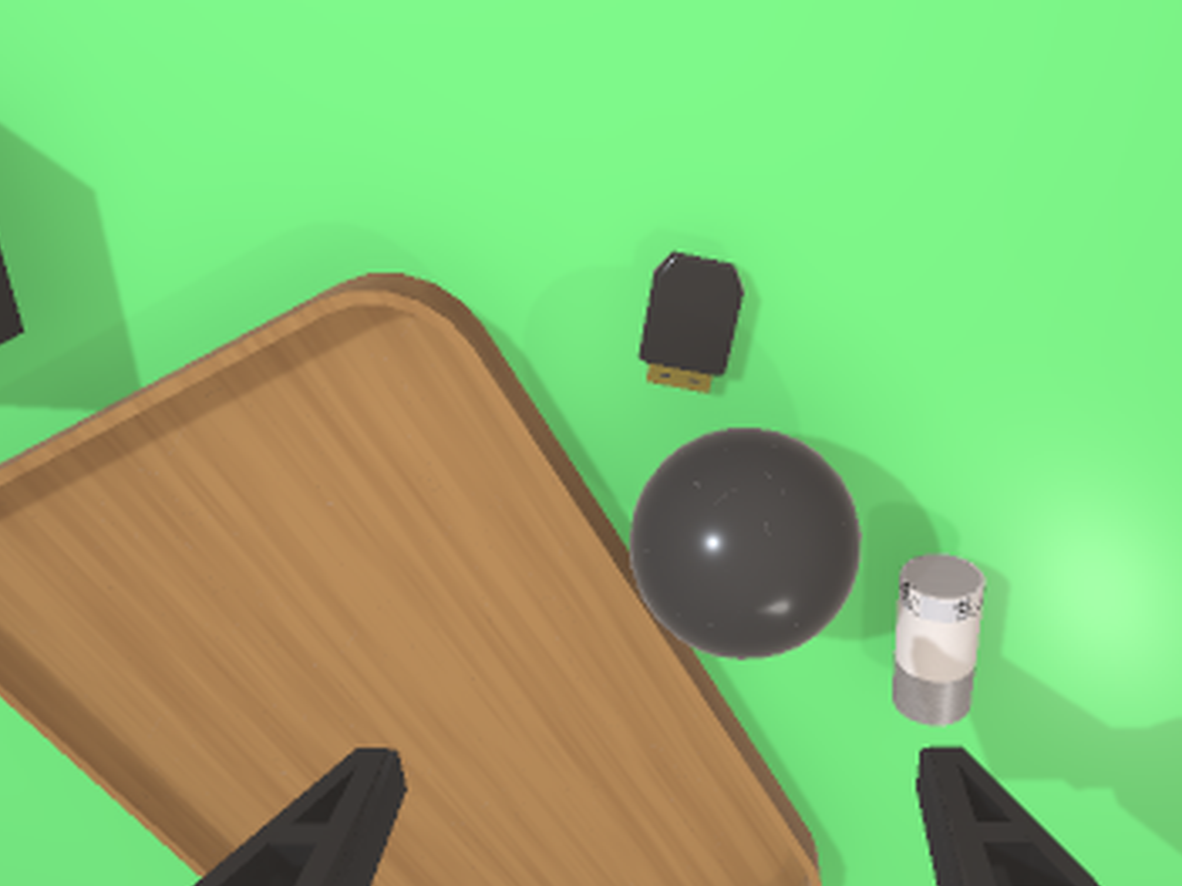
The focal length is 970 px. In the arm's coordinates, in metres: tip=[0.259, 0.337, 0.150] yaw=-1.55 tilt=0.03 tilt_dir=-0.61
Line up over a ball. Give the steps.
Ball: at (745, 544)
Going straight down, the gripper lands at: (686, 353)
Offset right in the picture ≈ 0.014 m
Offset up in the picture ≈ -0.031 m
Picture right, in the arm's axes = (cos(yaw), sin(yaw)) = (cos(-1.55), sin(-1.55)) = (0.021, -1.000)
Picture up, in the arm's axes = (-sin(yaw), cos(yaw)) = (1.000, 0.021)
Move = offset right × picture right + offset up × picture up = 0.014 × (0.021, -1.000) + (-0.031) × (1.000, 0.021) = (-0.031, -0.015) m
New position = tip + move = (0.259, 0.337) + (-0.031, -0.015) = (0.228, 0.322) m
Distance to move = √((-0.031)² + (-0.015)²) = 0.034 m
Lined up already (within 0.02 m)? 0.034 ≥ 0.02, so no
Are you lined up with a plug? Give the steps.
Plug: at (692, 321)
Going straight down, the gripper lands at: (686, 353)
Offset right in the picture ≈ 0.001 m
Offset up in the picture ≈ 0.009 m
Picture right, in the arm's axes = (cos(yaw), sin(yaw)) = (cos(-1.55), sin(-1.55)) = (0.021, -1.000)
Picture up, in the arm's axes = (-sin(yaw), cos(yaw)) = (1.000, 0.021)
Move = offset right × picture right + offset up × picture up = 0.001 × (0.021, -1.000) + 0.009 × (1.000, 0.021) = (0.009, -0.001) m
New position = tip + move = (0.259, 0.337) + (0.009, -0.001) = (0.268, 0.336) m
Distance to move = √(0.009² + (-0.001)²) = 0.009 m
Lined up (within 0.02 m)? 0.009 < 0.02, so yes
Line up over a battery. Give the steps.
Battery: at (937, 638)
Going straight down, the gripper lands at: (686, 353)
Offset right in the picture ≈ 0.074 m
Offset up in the picture ≈ -0.088 m
Picture right, in the arm's axes = (cos(yaw), sin(yaw)) = (cos(-1.55), sin(-1.55)) = (0.021, -1.000)
Picture up, in the arm's axes = (-sin(yaw), cos(yaw)) = (1.000, 0.021)
Move = offset right × picture right + offset up × picture up = 0.074 × (0.021, -1.000) + (-0.088) × (1.000, 0.021) = (-0.086, -0.076) m
New position = tip + move = (0.259, 0.337) + (-0.086, -0.076) = (0.173, 0.261) m
Distance to move = √((-0.086)² + (-0.076)²) = 0.115 m
Lined up already (within 0.02 m)? 0.115 ≥ 0.02, so no
